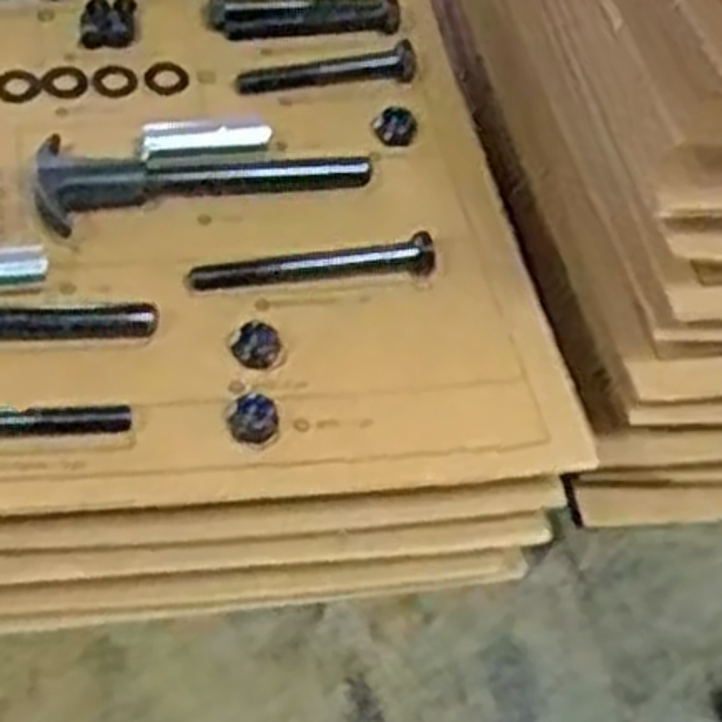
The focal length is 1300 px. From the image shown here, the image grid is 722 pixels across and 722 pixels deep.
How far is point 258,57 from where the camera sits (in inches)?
21.88

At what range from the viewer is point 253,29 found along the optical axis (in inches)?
22.12

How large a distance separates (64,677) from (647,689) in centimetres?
21.4

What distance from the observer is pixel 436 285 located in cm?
48.9

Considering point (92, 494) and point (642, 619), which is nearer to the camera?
point (92, 494)

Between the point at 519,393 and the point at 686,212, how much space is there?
85 mm

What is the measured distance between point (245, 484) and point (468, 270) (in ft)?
0.426

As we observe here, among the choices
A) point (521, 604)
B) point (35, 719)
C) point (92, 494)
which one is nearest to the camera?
point (92, 494)

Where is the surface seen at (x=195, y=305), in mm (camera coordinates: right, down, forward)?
(-60, -20, 470)

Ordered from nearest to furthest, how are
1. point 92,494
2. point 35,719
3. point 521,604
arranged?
point 92,494
point 35,719
point 521,604

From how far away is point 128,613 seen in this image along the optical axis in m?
0.477

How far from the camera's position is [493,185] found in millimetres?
533

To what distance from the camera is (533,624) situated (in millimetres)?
505

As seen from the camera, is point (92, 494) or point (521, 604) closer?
point (92, 494)

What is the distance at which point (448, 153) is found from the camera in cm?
53.7

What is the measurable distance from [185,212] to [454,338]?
115 millimetres

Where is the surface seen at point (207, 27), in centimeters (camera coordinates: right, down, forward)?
(-6.7, -14.6, 56.0)

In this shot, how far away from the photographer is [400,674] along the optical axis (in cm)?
48.5

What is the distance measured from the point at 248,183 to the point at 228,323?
72 mm

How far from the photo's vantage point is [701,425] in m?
0.499

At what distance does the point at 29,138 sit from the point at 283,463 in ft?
0.581

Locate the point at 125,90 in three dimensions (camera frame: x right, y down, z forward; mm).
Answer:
(-99, -114, 537)

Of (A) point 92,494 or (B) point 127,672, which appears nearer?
(A) point 92,494
